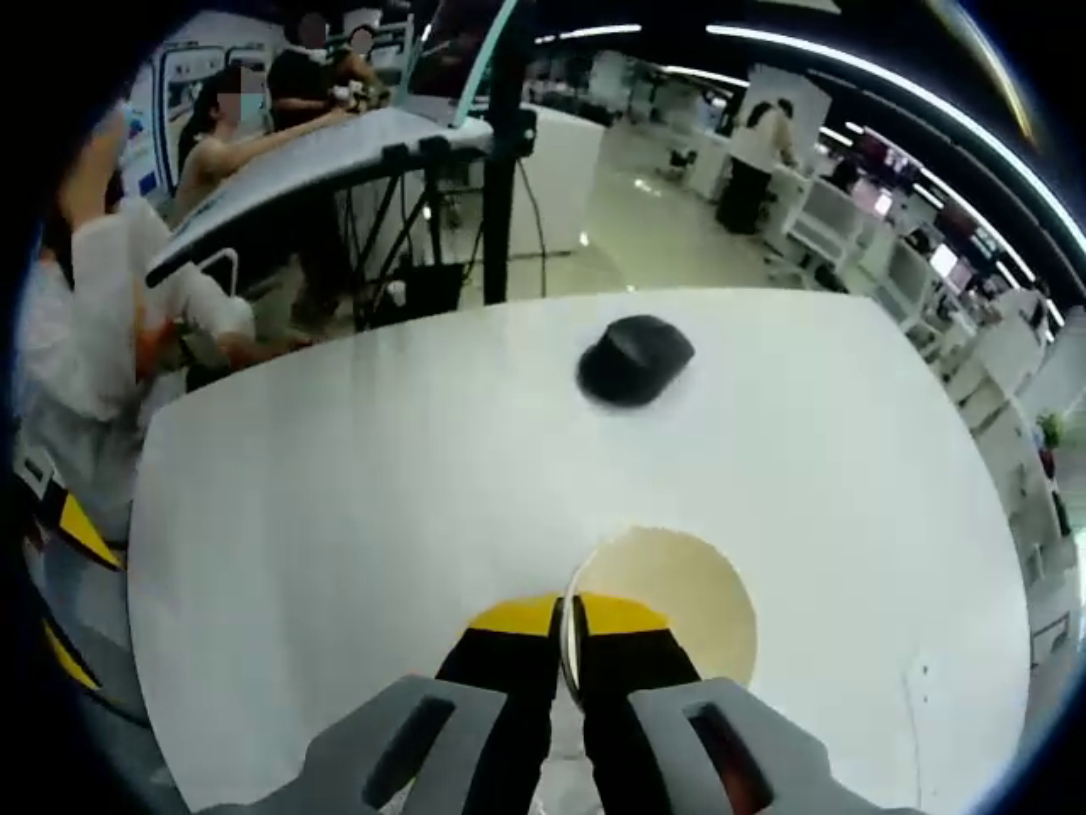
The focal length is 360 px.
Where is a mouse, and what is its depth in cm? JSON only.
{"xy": [635, 360], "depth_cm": 23.2}
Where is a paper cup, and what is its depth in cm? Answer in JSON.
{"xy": [679, 601], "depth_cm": 10.7}
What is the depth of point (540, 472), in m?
0.21
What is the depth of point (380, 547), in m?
0.17
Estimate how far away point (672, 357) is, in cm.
24.5
